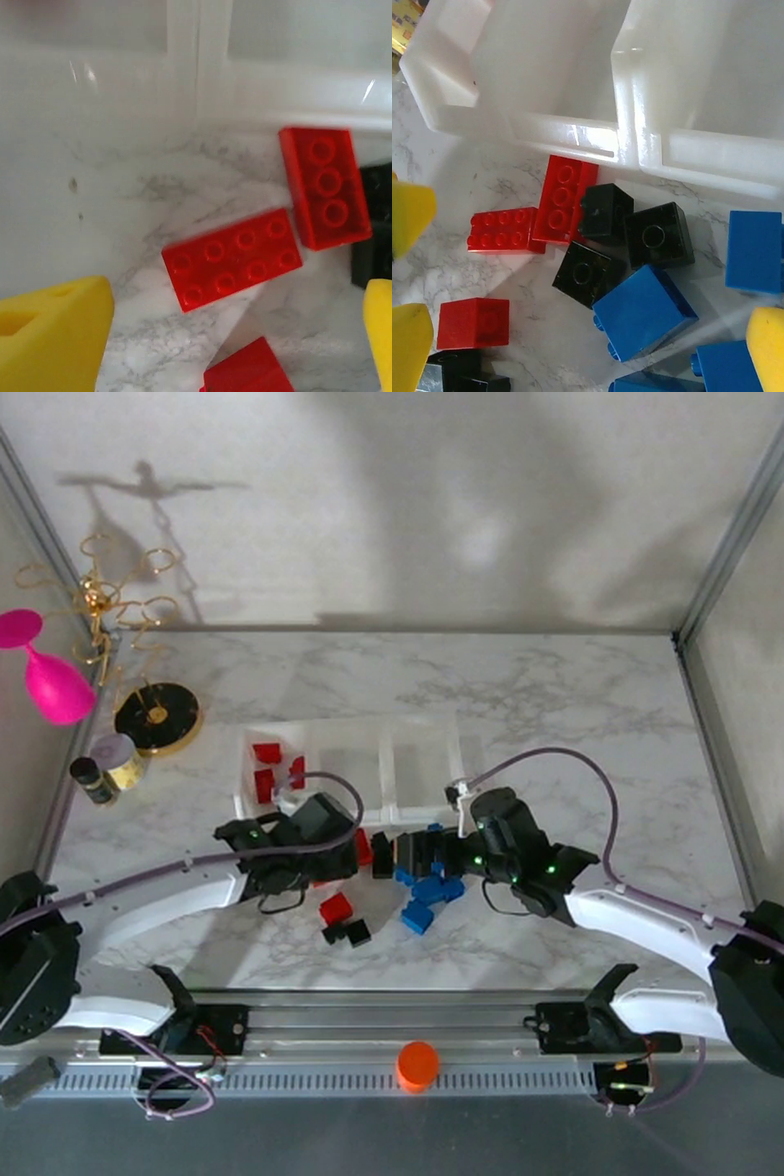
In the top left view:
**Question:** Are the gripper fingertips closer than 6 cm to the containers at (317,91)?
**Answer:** No.

